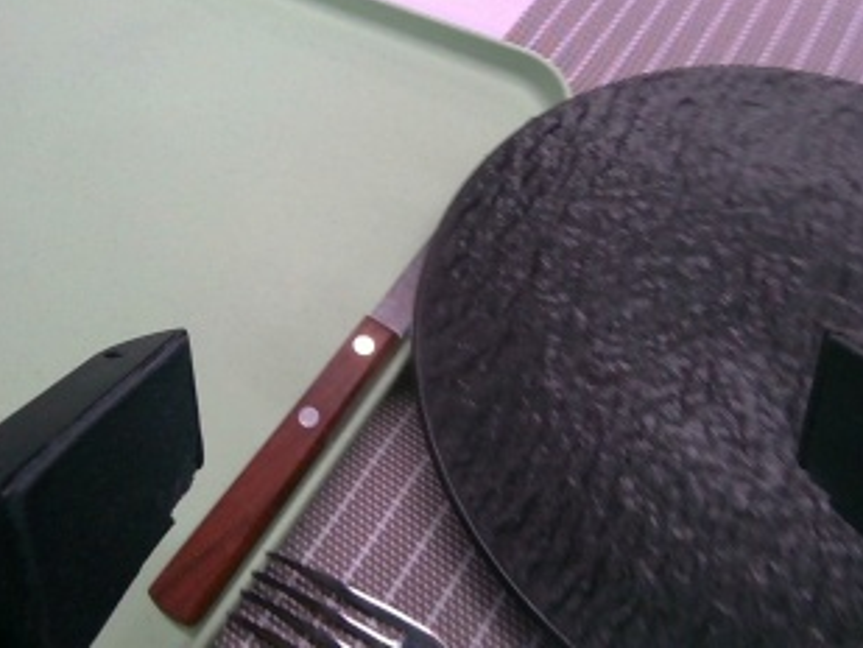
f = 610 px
the wooden handle length	3.8 in.
the wooden handle observed depth	6.2 in.
straight-line distance the round black plate at (727, 208) to the wooden handle at (196, 573)	7.6 in.
camera range to the round black plate	7.9 in.
